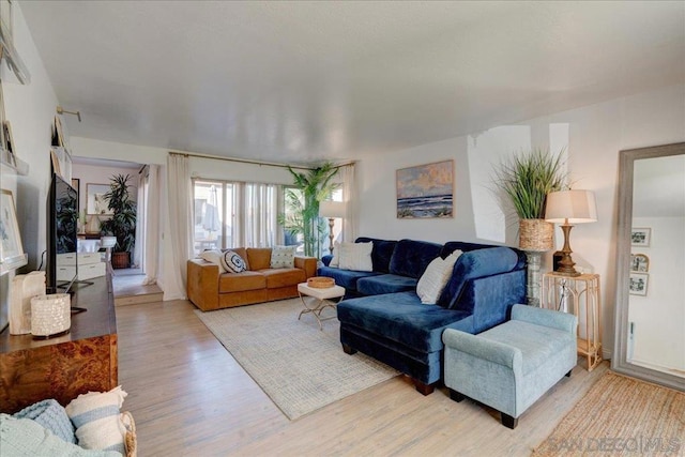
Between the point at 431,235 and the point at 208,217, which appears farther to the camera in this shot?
the point at 208,217

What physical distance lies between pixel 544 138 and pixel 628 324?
1870 millimetres

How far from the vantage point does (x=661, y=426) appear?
195 cm

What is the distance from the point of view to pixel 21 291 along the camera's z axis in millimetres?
1348

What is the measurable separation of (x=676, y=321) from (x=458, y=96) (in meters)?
2.49

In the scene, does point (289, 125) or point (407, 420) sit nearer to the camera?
point (407, 420)

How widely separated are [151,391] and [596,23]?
3640mm

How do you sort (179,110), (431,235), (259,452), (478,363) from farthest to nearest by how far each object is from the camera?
(431,235)
(179,110)
(478,363)
(259,452)

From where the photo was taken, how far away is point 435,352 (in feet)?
7.41

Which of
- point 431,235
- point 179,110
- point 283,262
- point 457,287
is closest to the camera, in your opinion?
point 457,287

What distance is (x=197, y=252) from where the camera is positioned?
17.9 feet

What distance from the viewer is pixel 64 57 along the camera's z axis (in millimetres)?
2127

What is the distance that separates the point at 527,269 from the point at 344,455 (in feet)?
7.96

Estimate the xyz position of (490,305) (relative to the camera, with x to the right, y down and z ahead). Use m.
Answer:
(1.25, 0.65, 2.70)

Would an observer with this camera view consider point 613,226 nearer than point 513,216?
Yes

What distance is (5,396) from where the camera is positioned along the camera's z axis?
117 cm

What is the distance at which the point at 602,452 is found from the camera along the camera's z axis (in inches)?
68.3

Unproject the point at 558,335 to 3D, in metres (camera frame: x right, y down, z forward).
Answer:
(1.61, 0.80, 2.37)

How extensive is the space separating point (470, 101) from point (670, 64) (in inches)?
51.0

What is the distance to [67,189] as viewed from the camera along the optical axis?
2225 mm

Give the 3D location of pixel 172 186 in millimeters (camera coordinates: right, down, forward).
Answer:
(-2558, -630, 4805)

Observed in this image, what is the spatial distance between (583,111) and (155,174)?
6.10 metres

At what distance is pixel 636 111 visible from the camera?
2.70 metres
